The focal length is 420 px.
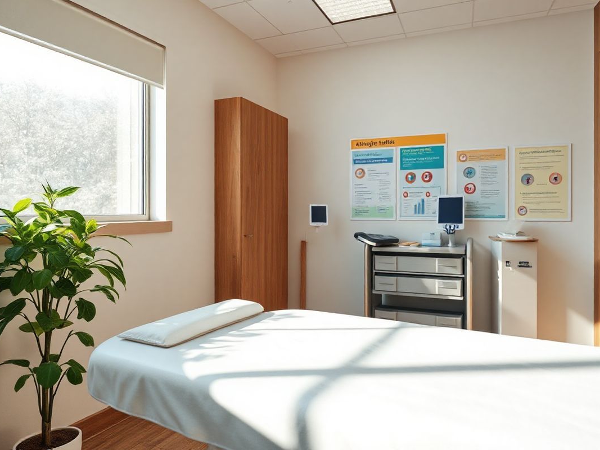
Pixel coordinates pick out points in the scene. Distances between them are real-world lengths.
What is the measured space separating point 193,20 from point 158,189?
48.8 inches

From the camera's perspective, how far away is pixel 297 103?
4.04 metres

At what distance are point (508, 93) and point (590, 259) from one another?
1.43 metres

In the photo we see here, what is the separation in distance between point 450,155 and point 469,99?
1.56ft

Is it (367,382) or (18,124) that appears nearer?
(367,382)

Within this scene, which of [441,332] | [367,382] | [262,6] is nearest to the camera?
[367,382]

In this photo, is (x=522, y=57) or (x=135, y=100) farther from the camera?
(x=522, y=57)

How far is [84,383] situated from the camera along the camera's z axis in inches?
89.5

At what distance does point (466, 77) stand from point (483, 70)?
139mm

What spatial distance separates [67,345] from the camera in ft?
7.12

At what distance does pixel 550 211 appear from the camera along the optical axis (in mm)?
3196

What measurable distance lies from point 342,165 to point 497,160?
131 centimetres

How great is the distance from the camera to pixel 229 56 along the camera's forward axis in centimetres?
339

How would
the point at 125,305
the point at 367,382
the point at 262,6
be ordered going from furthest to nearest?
the point at 262,6, the point at 125,305, the point at 367,382

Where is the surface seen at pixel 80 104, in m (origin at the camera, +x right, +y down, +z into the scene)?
(-1.21, -0.66, 2.35)

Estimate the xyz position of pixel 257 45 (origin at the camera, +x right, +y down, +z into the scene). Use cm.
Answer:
(-38, -161, 380)

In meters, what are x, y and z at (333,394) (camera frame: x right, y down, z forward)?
(0.09, 0.48, 1.18)

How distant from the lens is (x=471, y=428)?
3.30ft

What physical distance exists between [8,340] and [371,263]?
2.42m

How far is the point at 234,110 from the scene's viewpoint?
10.3 ft

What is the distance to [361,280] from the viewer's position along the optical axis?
3.79m

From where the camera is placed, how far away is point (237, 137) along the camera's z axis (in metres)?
3.14
